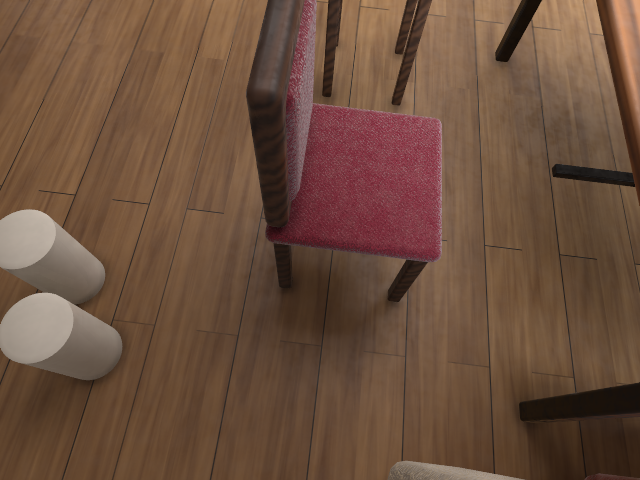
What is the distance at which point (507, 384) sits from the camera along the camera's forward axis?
1432 millimetres

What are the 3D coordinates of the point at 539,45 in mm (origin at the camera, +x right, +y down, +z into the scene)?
(1038, -920, 2078)

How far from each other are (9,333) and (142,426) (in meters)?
0.474

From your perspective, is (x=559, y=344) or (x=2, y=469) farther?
(x=559, y=344)

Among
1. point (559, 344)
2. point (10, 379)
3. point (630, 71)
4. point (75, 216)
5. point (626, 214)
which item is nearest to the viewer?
point (630, 71)

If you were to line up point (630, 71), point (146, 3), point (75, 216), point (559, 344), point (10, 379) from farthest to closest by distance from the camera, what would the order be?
point (146, 3), point (75, 216), point (559, 344), point (10, 379), point (630, 71)

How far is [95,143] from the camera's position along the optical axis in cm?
174.5

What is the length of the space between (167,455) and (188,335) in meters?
0.357

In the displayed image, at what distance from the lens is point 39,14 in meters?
2.021

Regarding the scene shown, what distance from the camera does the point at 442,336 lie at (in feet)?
4.880

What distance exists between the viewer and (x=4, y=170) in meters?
1.678

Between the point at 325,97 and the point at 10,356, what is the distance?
144.4 cm

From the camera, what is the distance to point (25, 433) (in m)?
1.313

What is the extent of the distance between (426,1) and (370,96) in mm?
511

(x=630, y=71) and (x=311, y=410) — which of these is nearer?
(x=630, y=71)

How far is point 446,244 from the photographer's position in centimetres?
163.0

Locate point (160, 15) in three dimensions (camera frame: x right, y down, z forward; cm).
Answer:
(-74.5, -104.8, 205.1)

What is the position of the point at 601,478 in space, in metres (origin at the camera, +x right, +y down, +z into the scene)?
(0.763, 0.646, 1.191)

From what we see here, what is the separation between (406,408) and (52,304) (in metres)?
1.059

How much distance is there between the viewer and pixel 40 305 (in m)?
1.122

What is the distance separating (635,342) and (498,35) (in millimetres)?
1468

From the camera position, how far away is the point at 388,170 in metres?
1.205

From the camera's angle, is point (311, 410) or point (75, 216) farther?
point (75, 216)
